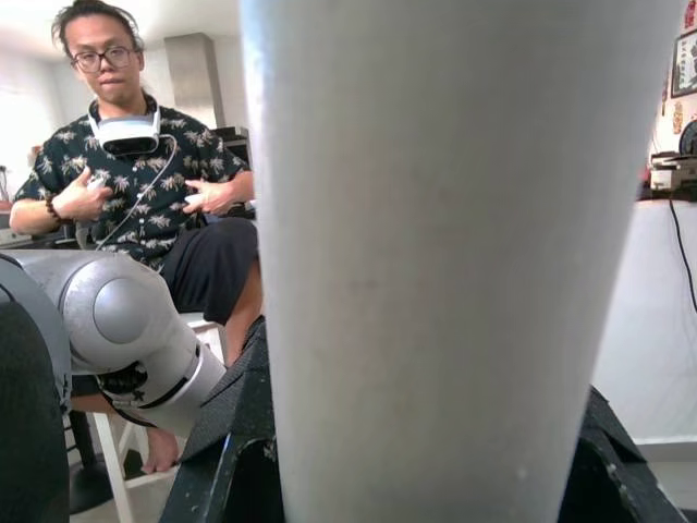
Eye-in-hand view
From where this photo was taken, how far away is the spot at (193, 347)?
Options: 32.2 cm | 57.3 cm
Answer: 32.2 cm
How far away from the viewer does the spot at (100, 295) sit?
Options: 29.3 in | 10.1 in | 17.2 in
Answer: 10.1 in
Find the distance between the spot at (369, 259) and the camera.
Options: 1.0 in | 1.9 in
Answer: 1.9 in
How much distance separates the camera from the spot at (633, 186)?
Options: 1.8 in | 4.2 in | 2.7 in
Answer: 1.8 in
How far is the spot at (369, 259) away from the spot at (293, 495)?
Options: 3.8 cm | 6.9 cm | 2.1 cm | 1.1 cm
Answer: 3.8 cm
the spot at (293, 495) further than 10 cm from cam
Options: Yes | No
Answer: No
